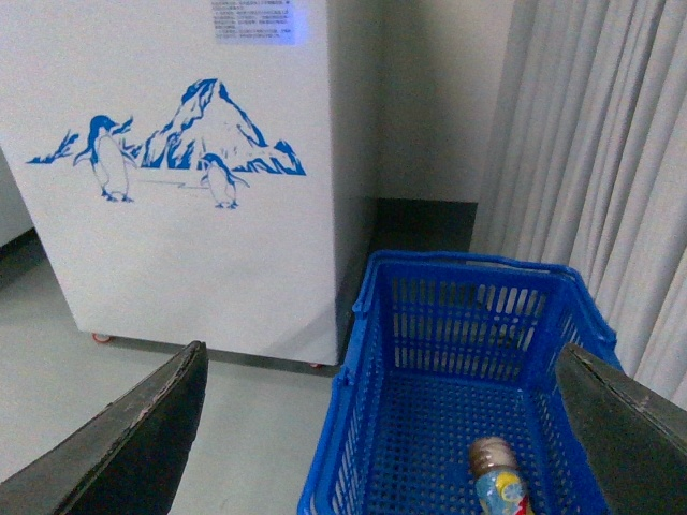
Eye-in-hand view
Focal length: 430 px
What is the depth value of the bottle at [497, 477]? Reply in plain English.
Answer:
The distance between the lens and the bottle at [497, 477] is 56 centimeters.
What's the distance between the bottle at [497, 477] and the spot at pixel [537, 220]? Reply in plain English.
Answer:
Measured point to point, the bottle at [497, 477] and the spot at pixel [537, 220] are 42 centimeters apart.
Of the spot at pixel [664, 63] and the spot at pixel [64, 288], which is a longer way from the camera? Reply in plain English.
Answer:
Between the spot at pixel [664, 63] and the spot at pixel [64, 288], the greater distance from the camera belongs to the spot at pixel [64, 288].
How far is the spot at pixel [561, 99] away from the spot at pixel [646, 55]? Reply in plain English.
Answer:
Between the spot at pixel [561, 99] and the spot at pixel [646, 55], the distance is 18 centimeters.
